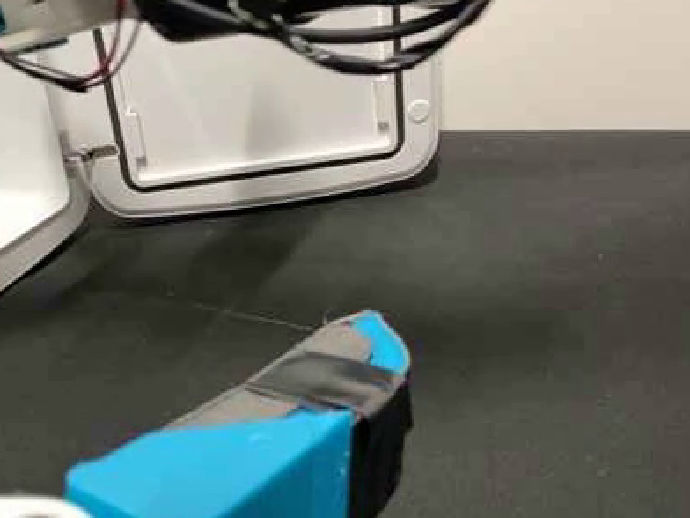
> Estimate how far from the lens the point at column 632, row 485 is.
31.3 cm
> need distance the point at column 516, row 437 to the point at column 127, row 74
38.6 cm
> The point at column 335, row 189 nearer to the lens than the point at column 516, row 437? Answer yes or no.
no
